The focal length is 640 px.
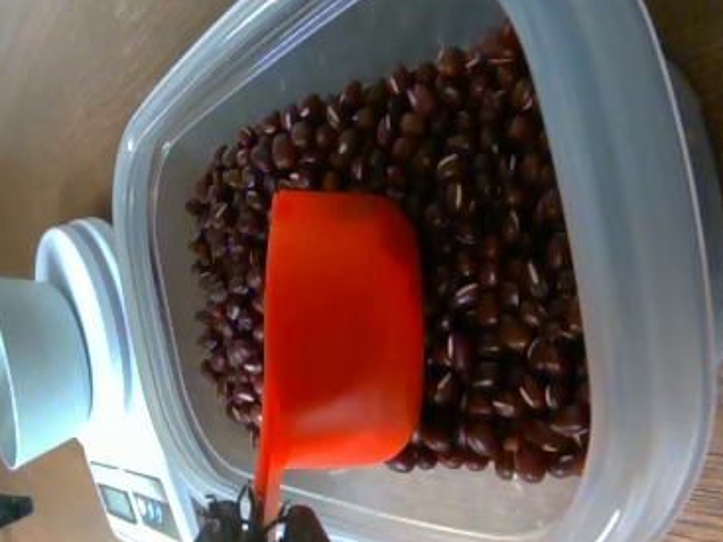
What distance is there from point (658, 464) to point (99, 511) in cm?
54.8

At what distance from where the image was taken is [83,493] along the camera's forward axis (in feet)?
1.83

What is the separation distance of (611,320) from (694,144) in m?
0.07

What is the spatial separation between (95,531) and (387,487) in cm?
50.9

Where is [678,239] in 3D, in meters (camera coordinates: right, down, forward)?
(0.037, -0.004, 0.082)

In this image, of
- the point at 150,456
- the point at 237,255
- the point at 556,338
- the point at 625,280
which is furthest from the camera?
the point at 150,456

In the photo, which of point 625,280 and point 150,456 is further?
point 150,456

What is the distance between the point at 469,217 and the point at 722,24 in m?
0.06

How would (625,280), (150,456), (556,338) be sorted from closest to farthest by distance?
(625,280) < (556,338) < (150,456)

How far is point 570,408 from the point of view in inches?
4.88

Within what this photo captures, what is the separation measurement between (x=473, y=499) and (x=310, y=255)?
2.27 inches

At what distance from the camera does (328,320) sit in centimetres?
12.5

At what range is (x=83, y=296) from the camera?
34.8 cm

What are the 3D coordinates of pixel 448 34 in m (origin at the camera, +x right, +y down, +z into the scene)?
(0.017, -0.048, 0.135)

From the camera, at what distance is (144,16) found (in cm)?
32.9

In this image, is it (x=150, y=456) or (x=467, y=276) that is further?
(x=150, y=456)

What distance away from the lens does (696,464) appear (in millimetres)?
86

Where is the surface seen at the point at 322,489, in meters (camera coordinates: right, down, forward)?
(-0.010, 0.053, 0.153)

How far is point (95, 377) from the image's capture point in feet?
1.16

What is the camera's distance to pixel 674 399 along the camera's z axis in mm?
82

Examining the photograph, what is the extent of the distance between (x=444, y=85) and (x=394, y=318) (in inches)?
1.99

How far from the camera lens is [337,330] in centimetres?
12.5

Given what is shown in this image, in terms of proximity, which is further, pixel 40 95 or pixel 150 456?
pixel 40 95
